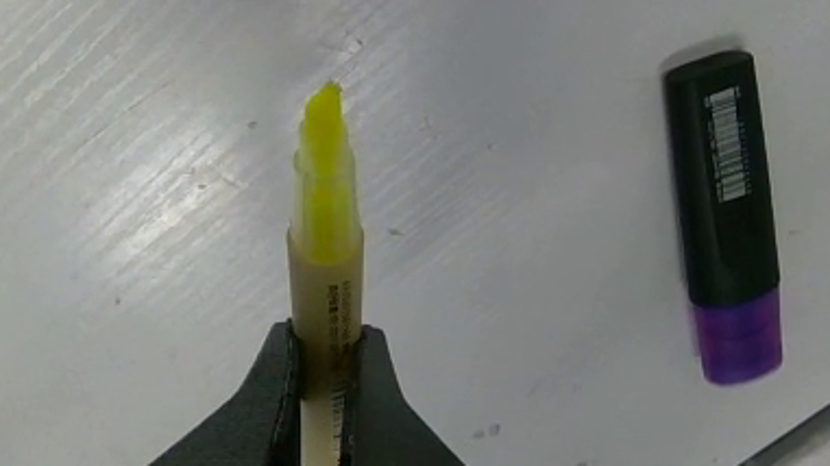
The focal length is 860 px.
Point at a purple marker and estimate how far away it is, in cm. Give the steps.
Pixel: (726, 225)
Opposite edges: (677, 224), (772, 212)
Span in the image = √((772 - 677)² + (224 - 212)²) = 96 px
Real span ≈ 2.7 cm
Distance = focal length · real span / span in the image = 860 · 2.7 / 96 = 24.2 cm
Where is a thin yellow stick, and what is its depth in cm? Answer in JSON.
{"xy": [325, 225], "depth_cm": 11.4}
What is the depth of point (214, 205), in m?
0.231
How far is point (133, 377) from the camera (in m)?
0.253
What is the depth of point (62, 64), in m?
0.207
